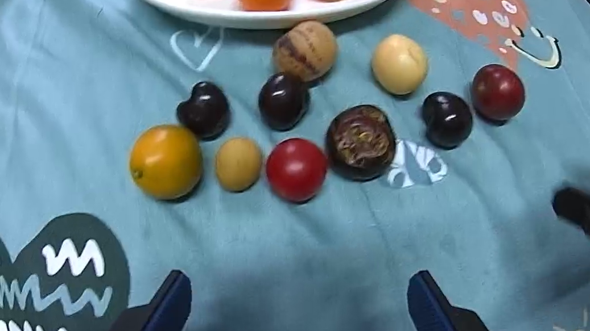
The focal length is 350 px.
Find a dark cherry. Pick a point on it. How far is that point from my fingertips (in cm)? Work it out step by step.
Where the fingertips would meet: pixel (297, 273), depth ≈ 13.1 cm
Dark cherry: pixel (205, 112), depth ≈ 18.6 cm
Ahead = object depth - fingertip depth = 18.6 - 13.1 = 5.5 cm
Right of the fingertips ≈ -5.1 cm
Down from the fingertips ≈ -7.3 cm
Straight-line distance = √(ahead² + right² + down²) = √(5.5² + (-5.1)² + (-7.3)²) = 10.5 cm
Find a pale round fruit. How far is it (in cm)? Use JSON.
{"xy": [400, 61], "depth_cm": 19.7}
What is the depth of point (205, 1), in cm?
24.0
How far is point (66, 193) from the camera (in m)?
0.176
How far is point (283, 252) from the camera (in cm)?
17.4
